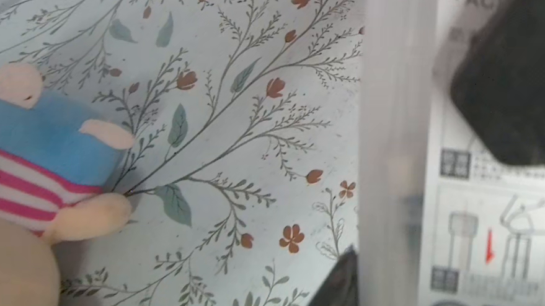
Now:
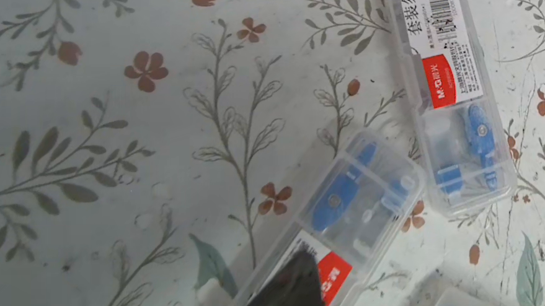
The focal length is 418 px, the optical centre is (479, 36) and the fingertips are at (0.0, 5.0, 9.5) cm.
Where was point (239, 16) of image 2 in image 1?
[337, 182]
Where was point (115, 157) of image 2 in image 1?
[287, 303]
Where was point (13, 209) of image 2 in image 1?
out of view
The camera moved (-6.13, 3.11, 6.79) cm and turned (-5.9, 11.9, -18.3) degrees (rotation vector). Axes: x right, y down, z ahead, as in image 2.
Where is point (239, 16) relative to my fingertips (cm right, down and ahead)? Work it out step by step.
Same point in image 1: (337, 182)
Lens distortion: small, but non-square pixels can throw off triangulation
Estimated depth ≈ 20.2 cm
Right of the camera = (x − centre x) × depth ÷ focal length = (239 − 479) × 20.2 ÷ 418 = -11.6 cm
Down from the camera = (y − centre y) × depth ÷ focal length = (16 − 36) × 20.2 ÷ 418 = -1.0 cm
Offset = (right, down, depth) − fingertips = (-11.6, -1.0, 20.2) − (0.0, 5.0, 9.5) = (-11.6, -6.0, 10.7) cm
Is that point where the fingertips would close? no
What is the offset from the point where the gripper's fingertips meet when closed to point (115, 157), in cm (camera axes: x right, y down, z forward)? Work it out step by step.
Same point in image 1: (287, 303)
Lens distortion: small, but non-square pixels can throw off triangulation
Estimated depth ≈ 17.6 cm
Right of the camera ≈ -15.3 cm
Down from the camera ≈ 4.8 cm
Offset = (right, down, depth) − fingertips = (-15.3, 4.8, 17.6) − (0.0, 5.0, 9.5) = (-15.3, -0.2, 8.1) cm
Is that point where the fingertips would close? no
